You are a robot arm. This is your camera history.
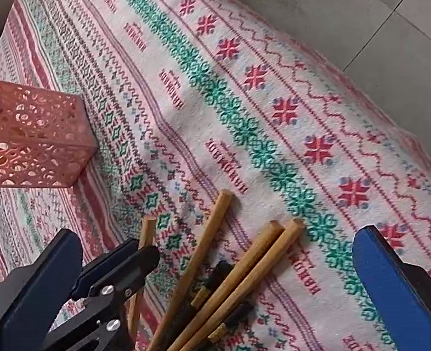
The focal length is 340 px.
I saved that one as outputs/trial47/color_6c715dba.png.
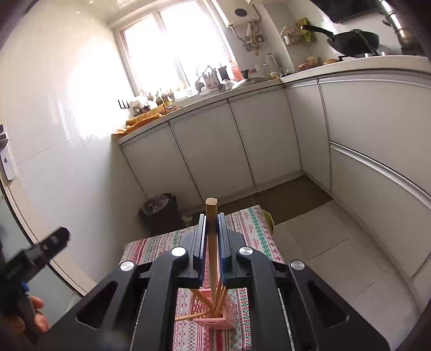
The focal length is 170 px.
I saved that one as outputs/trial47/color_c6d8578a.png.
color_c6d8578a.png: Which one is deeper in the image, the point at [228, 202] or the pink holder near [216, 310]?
point at [228, 202]
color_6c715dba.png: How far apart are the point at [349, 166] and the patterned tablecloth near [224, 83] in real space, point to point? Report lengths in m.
0.090
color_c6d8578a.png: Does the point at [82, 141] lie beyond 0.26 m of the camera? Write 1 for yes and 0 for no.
1
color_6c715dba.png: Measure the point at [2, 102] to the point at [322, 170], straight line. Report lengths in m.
0.238
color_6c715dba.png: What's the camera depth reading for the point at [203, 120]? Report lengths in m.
0.209
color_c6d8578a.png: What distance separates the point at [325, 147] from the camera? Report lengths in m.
0.726
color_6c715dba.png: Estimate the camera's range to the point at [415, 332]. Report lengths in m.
0.069
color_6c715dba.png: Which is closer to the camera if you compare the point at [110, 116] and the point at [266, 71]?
point at [266, 71]
